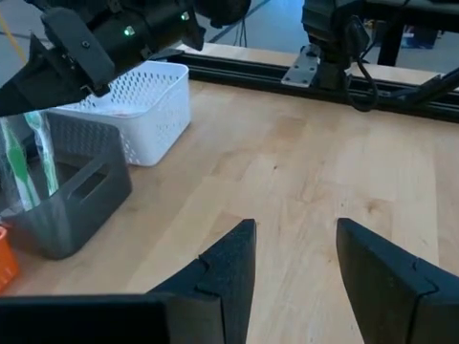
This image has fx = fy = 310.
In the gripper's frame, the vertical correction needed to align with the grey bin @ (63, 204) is 0.067 meters down.
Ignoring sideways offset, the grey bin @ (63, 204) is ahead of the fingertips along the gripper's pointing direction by 0.160 meters.
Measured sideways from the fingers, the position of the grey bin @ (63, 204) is 0.197 meters to the left.
